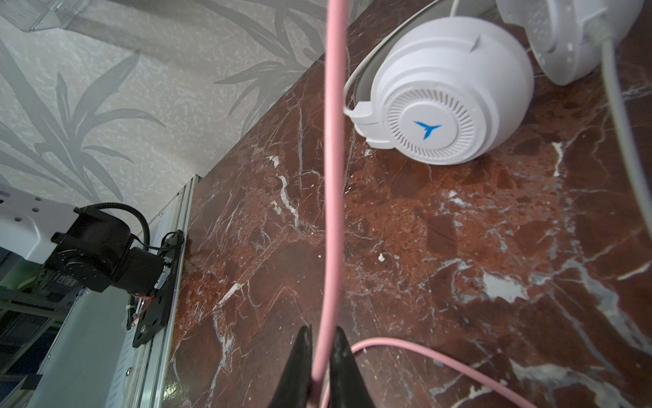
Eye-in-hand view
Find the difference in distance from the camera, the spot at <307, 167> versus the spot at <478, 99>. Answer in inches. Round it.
about 8 in
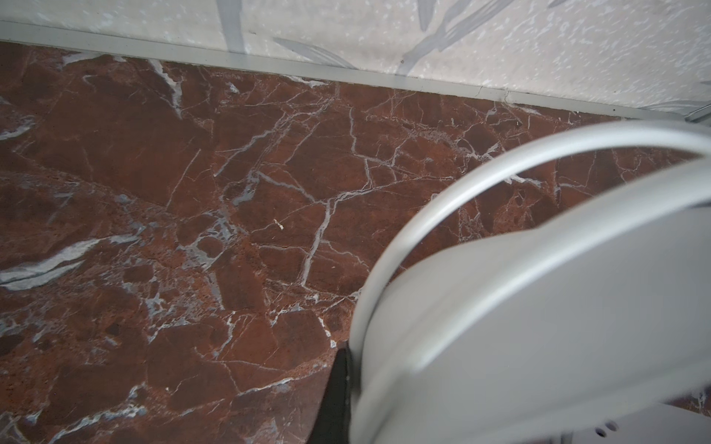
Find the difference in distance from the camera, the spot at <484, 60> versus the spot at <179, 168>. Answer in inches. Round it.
about 4 in
